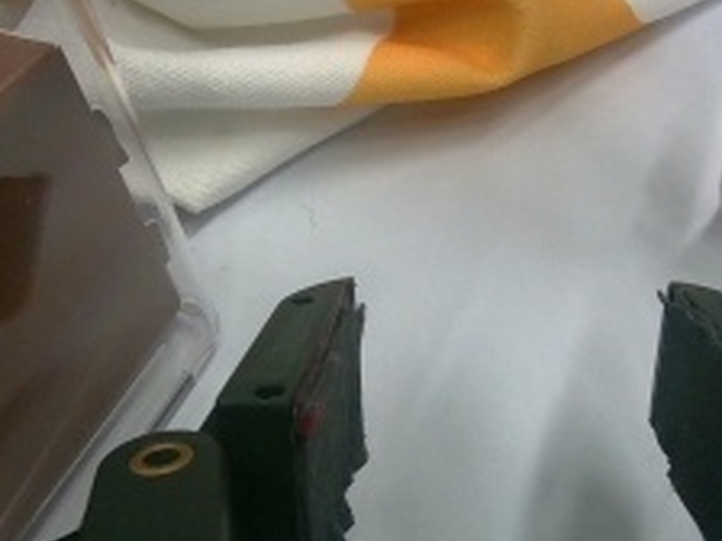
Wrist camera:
**Which sits closer to the camera, the white table sheet seen at (520, 252) or the spot at (456, 520), in this frame?**
spot at (456, 520)

**Which of the spot at (488, 230) and the spot at (46, 455) is at the front, depth-wise?**
spot at (46, 455)

**At what distance from the camera does the spot at (591, 359) appear (millimeters)? Number only.**
128

**Can you tell me which is farther away, the spot at (314, 152) or the spot at (388, 355)?**
spot at (314, 152)

**How far back from the lens is the spot at (269, 355) (millimeters)? Number only.**
77

